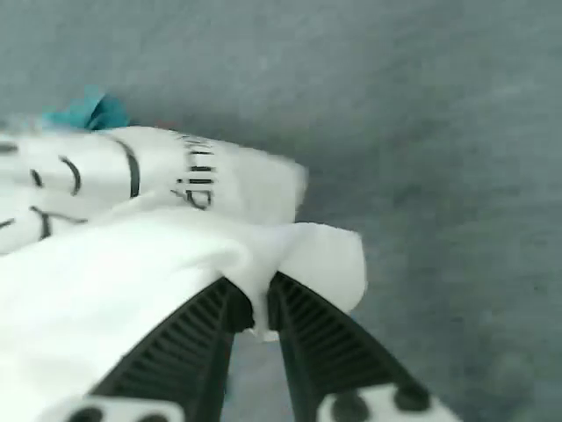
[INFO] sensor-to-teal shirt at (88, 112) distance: 266 millimetres
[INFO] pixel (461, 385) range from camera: 229 millimetres
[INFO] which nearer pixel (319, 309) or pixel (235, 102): pixel (319, 309)
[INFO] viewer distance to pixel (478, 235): 239 millimetres
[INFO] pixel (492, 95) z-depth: 248 millimetres
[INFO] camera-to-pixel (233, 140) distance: 265 millimetres
